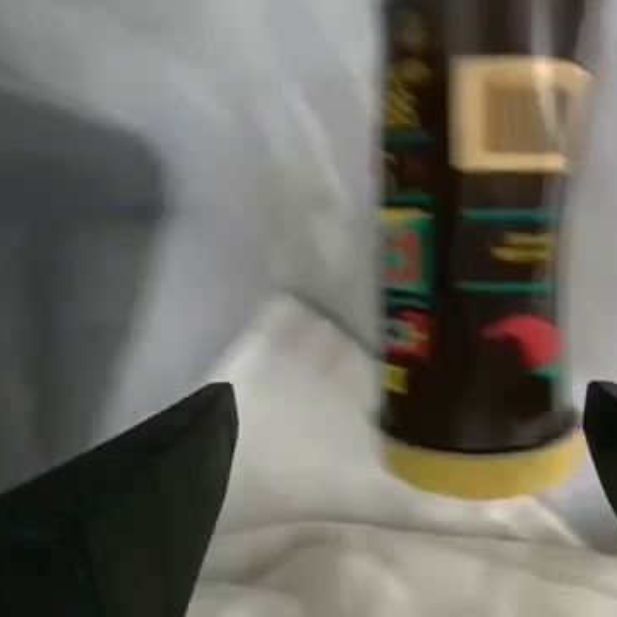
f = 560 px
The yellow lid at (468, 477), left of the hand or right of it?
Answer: Right
